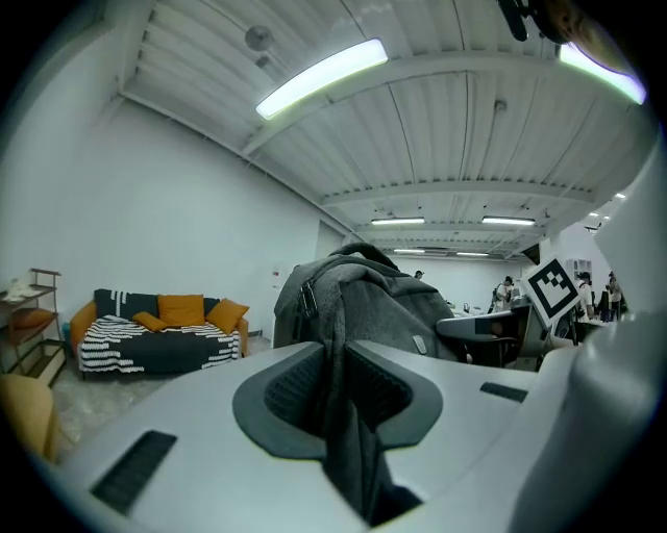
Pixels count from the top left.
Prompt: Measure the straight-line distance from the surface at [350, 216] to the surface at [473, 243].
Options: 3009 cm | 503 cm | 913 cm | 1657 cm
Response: 503 cm

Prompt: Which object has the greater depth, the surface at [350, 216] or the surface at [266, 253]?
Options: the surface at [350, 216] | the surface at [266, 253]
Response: the surface at [350, 216]

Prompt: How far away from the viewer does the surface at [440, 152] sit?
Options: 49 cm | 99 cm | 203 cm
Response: 203 cm

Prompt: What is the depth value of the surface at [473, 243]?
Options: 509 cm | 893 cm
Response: 509 cm

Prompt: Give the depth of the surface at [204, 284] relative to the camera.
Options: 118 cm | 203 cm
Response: 203 cm

